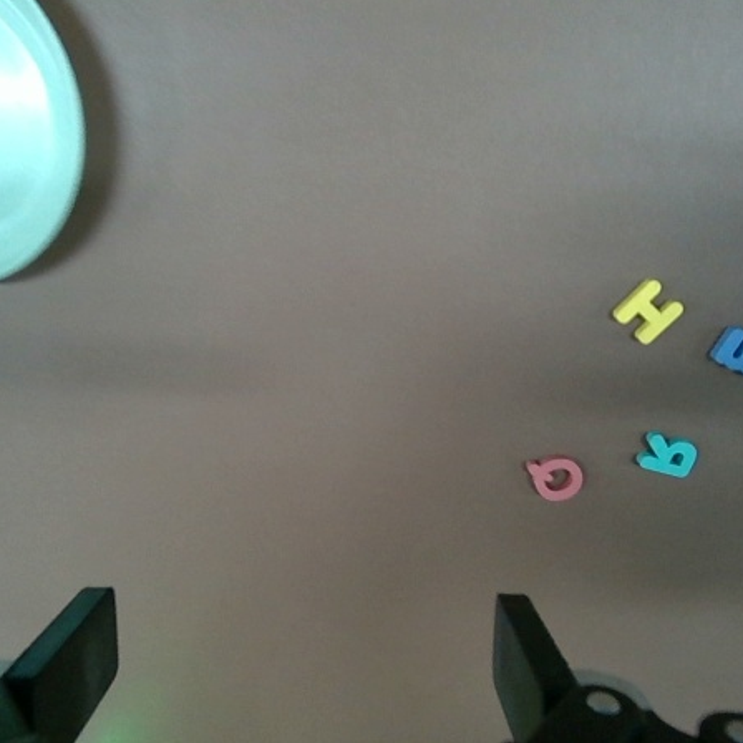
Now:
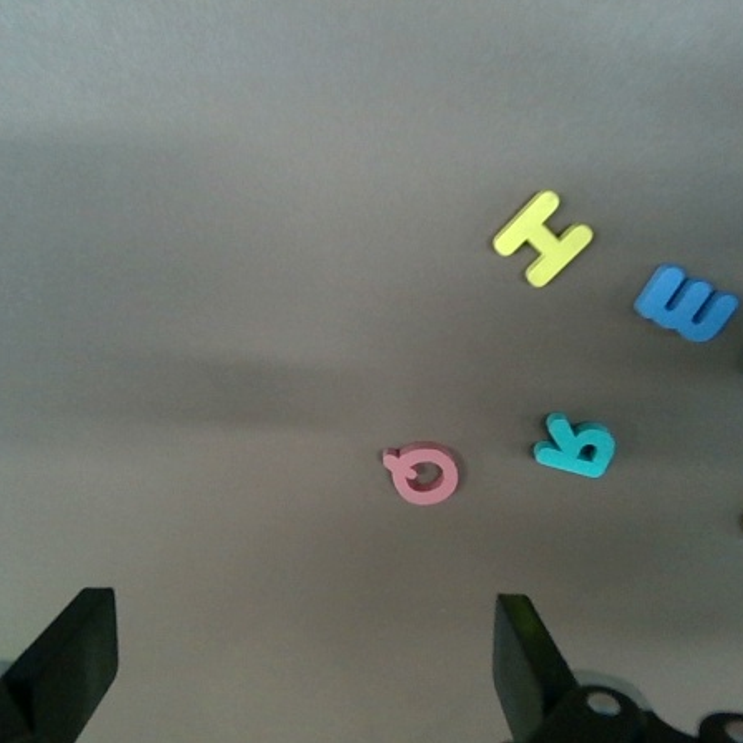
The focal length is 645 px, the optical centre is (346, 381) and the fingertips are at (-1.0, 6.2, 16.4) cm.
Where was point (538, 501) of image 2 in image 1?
[640, 495]
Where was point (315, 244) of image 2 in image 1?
[485, 315]
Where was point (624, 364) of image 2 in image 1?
[703, 395]
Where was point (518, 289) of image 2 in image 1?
[629, 345]
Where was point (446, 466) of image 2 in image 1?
[574, 471]
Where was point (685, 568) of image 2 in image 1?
out of view
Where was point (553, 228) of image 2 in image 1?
[655, 303]
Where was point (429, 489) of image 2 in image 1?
[560, 489]
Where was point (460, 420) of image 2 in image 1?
[584, 437]
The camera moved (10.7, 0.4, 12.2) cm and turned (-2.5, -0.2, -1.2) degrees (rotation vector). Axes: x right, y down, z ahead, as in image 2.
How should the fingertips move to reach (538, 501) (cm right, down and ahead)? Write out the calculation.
In image 1: (640, 495)
Lens distortion: small
Corrected for the turn = (640, 495) rotated by (2.5, 0.2, 1.2) degrees = (639, 472)
Parallax in x = 639 − 538 = 101 px
Pixels from centre = 639 − 346 = 293 px
Depth = (focal length × move right − pixels from centre × move ahead) / parallax = (645 × 10.7 − 293 × 12.2) / 101 = (6901.5 − 3574.6) / 101 = 3326.9 / 101 = 32.9 cm
Right of the camera = (x − centre x) × depth / focal length = (538 − 346) × 32.9 / 645 = 9.8 cm
Down from the camera = (y − centre y) × depth / focal length = (501 − 381) × 32.9 / 645 = 6.1 cm
From the fingertips = (right, down, depth) − fingertips = (9.8, 6.1, 32.9) − (-1.0, 6.2, 16.4) = (10.8, -0.1, 16.5) cm
Would the fingertips close on that exact spot? no
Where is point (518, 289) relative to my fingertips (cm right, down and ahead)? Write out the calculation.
In image 1: (629, 345)
Lens distortion: small
Corrected for the turn = (629, 345) rotated by (2.5, 0.2, 1.2) degrees = (634, 323)
Parallax in x = 634 − 518 = 116 px
Pixels from centre = 634 − 346 = 288 px
Depth = (focal length × move right − pixels from centre × move ahead) / parallax = (645 × 10.7 − 288 × 12.2) / 116 = (6901.5 − 3513.6) / 116 = 3387.9 / 116 = 29.2 cm
Right of the camera = (x − centre x) × depth / focal length = (518 − 346) × 29.2 / 645 = 7.8 cm
Down from the camera = (y − centre y) × depth / focal length = (289 − 381) × 29.2 / 645 = -4.2 cm
From the fingertips = (right, down, depth) − fingertips = (7.8, -4.2, 29.2) − (-1.0, 6.2, 16.4) = (8.8, -10.4, 12.8) cm
Would the fingertips close on that exact spot? no
